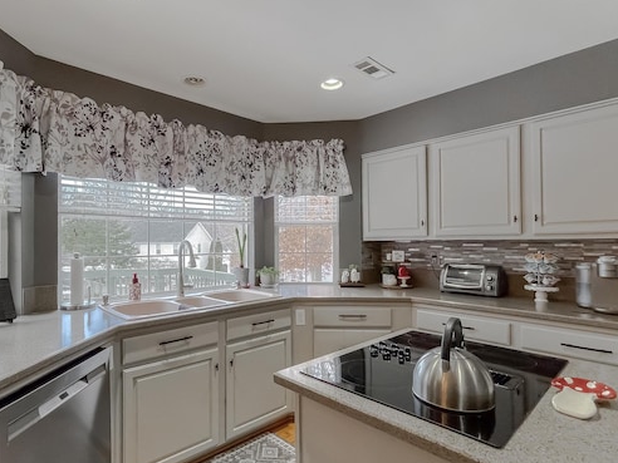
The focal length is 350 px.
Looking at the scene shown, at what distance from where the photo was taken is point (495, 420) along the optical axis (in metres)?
0.84

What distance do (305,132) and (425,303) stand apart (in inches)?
71.2

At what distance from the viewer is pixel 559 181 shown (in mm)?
2268

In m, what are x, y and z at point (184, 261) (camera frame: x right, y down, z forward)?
(-0.97, 0.23, 2.57)

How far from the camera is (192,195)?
2769 millimetres

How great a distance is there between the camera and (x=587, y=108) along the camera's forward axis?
2.21 meters

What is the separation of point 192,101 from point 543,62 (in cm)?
241

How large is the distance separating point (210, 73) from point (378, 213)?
5.60 feet

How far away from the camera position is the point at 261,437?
2255 mm

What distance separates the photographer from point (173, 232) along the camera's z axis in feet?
8.68

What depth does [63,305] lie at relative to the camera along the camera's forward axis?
6.53 ft

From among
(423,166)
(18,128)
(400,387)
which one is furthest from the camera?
(423,166)

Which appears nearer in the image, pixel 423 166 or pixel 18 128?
pixel 18 128

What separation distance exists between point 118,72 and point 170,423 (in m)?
2.17

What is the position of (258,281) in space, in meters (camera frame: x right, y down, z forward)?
(-0.47, 0.45, 3.07)

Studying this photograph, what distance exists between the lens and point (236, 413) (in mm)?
2103

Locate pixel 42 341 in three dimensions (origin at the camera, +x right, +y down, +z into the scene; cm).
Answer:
(-112, 46, 133)

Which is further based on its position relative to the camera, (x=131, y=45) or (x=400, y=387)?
(x=131, y=45)

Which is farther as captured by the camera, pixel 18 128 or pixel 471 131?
pixel 471 131

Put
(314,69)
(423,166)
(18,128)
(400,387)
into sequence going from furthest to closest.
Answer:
(423,166)
(314,69)
(18,128)
(400,387)

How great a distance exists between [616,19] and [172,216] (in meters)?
2.90

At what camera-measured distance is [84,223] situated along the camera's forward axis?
7.13 feet

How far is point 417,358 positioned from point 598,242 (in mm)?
1791
